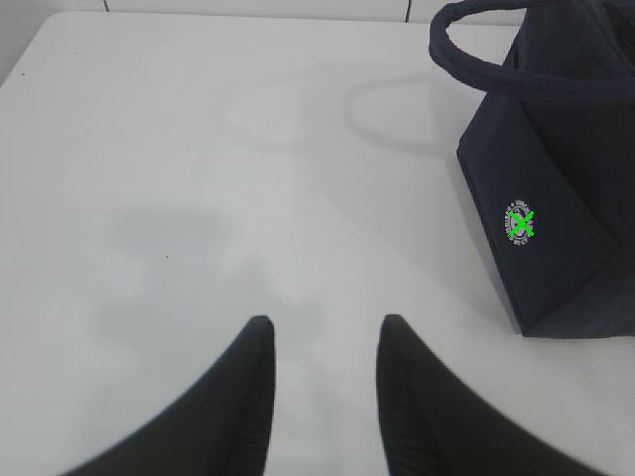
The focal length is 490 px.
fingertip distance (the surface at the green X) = 7.7 inches
